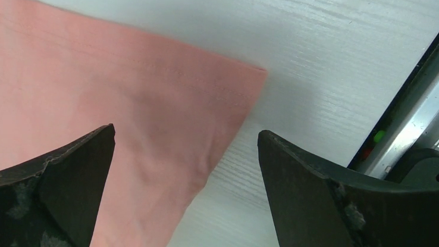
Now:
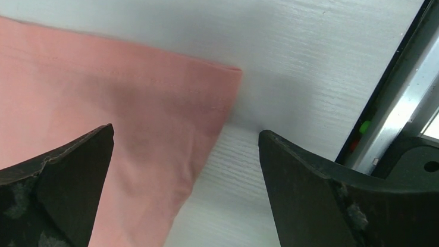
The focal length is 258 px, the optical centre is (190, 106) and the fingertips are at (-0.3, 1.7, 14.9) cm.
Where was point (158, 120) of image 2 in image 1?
[181, 112]
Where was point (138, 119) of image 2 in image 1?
[161, 109]
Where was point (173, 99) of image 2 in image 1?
[198, 93]
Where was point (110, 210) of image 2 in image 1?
[123, 197]
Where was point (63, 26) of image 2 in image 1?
[102, 17]
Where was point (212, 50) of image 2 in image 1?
[239, 49]
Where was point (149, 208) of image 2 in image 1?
[162, 197]
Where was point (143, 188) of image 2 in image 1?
[158, 177]
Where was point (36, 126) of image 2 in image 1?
[63, 109]
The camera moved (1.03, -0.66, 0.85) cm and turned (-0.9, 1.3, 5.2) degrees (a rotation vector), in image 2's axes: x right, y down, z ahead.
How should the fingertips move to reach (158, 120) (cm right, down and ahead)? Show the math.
Same point in image 1: (181, 112)
Lens distortion: small
With the camera's turn undone = (181, 112) rotated by (0.9, -1.3, -5.2) degrees = (176, 109)
Disparity in x = 176 − 158 = 18 px
Pixels from centre = 176 − 190 = -14 px
Depth = (focal length × move right − pixels from centre × move ahead) ÷ disparity = (258 × 1.03 − (-14) × 0.85) ÷ 18 = (265.74 − (-11.9)) ÷ 18 = 277.64 ÷ 18 = 15.4 cm
Right of the camera = (x − centre x) × depth ÷ focal length = (158 − 190) × 15.4 ÷ 258 = -1.9 cm
Down from the camera = (y − centre y) × depth ÷ focal length = (120 − 106) × 15.4 ÷ 258 = 0.8 cm
Offset = (right, down, depth) − fingertips = (-1.9, 0.8, 15.4) − (-0.3, 1.7, 14.9) = (-1.6, -0.9, 0.5) cm
If I closed now, would that point be between the fingertips? maybe
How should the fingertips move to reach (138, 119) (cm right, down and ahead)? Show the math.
Same point in image 1: (161, 109)
Lens distortion: small
With the camera's turn undone = (161, 109) rotated by (0.9, -1.3, -5.2) degrees = (155, 108)
Disparity in x = 155 − 138 = 17 px
Pixels from centre = 155 − 190 = -35 px
Depth = (focal length × move right − pixels from centre × move ahead) ÷ disparity = (258 × 1.03 − (-35) × 0.85) ÷ 17 = (265.74 − (-29.75)) ÷ 17 = 295.49 ÷ 17 = 17.4 cm
Right of the camera = (x − centre x) × depth ÷ focal length = (138 − 190) × 17.4 ÷ 258 = -3.5 cm
Down from the camera = (y − centre y) × depth ÷ focal length = (119 − 106) × 17.4 ÷ 258 = 0.9 cm
Offset = (right, down, depth) − fingertips = (-3.5, 0.9, 17.4) − (-0.3, 1.7, 14.9) = (-3.2, -0.8, 2.5) cm
If I closed now, would that point be between the fingertips? no
